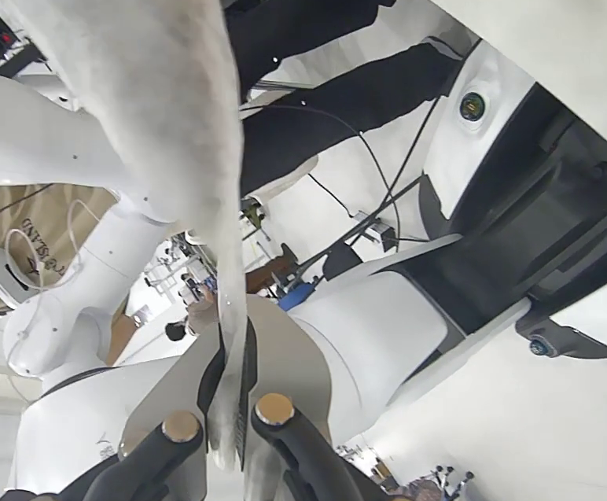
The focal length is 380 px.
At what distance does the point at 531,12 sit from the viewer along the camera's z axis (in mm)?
327

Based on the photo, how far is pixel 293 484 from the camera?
0.069m

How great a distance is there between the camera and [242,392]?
96mm

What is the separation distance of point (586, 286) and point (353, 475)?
901mm

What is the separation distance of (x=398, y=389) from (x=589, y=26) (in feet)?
1.506

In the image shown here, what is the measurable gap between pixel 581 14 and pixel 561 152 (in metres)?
0.534

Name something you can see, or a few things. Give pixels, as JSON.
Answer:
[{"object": "sheet", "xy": [156, 31]}]

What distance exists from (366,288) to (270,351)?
53.6cm

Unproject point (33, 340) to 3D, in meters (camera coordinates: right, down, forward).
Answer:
(-0.358, 0.120, 0.444)

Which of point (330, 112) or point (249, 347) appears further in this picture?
point (330, 112)

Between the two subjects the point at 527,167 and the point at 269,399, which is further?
the point at 527,167

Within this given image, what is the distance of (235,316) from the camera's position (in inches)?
3.78

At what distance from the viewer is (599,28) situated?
0.295m

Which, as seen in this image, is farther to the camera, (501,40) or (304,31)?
(304,31)

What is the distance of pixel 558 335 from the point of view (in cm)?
91.0

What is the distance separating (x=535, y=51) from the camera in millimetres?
342

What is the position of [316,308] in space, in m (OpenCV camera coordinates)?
(0.017, 0.095, 0.587)

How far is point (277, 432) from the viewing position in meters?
0.073
